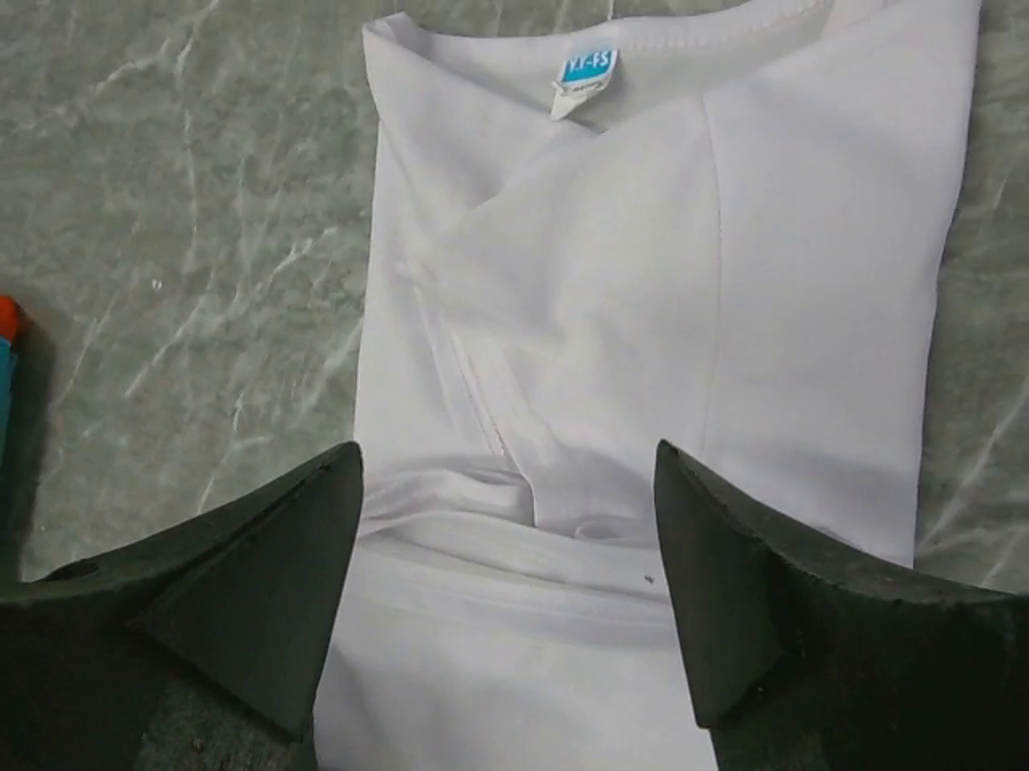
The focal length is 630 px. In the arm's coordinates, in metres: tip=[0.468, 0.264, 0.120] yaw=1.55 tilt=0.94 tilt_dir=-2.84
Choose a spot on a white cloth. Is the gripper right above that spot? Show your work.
White cloth: at (695, 264)
Going straight down, the gripper lands at: (622, 429)
Offset right in the image ≈ 0.028 m
Offset up in the image ≈ 0.062 m
Image right, in the arm's axes = (cos(yaw), sin(yaw)) = (cos(1.55), sin(1.55)) = (0.021, 1.000)
Image up, in the arm's axes = (-sin(yaw), cos(yaw)) = (-1.000, 0.021)
Move = offset right · image right + offset up · image up = 0.028 · (0.021, 1.000) + 0.062 · (-1.000, 0.021) = (-0.061, 0.029) m
Goal = tip + move = (0.468, 0.264) + (-0.061, 0.029) = (0.407, 0.293) m
Distance to move = √((-0.061)² + 0.029²) = 0.068 m
Lined up (within 0.02 m)? 0.068 ≥ 0.02, so no
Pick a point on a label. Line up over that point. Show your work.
Label: at (587, 73)
Going straight down, the gripper lands at: (622, 429)
Offset right in the image ≈ -0.014 m
Offset up in the image ≈ 0.139 m
Image right, in the arm's axes = (cos(yaw), sin(yaw)) = (cos(1.55), sin(1.55)) = (0.021, 1.000)
Image up, in the arm's axes = (-sin(yaw), cos(yaw)) = (-1.000, 0.021)
Move = offset right · image right + offset up · image up = -0.014 · (0.021, 1.000) + 0.139 · (-1.000, 0.021) = (-0.139, -0.011) m
Goal = tip + move = (0.468, 0.264) + (-0.139, -0.011) = (0.329, 0.253) m
Distance to move = √((-0.139)² + (-0.011)²) = 0.139 m
Lined up already (within 0.02 m)? 0.139 ≥ 0.02, so no
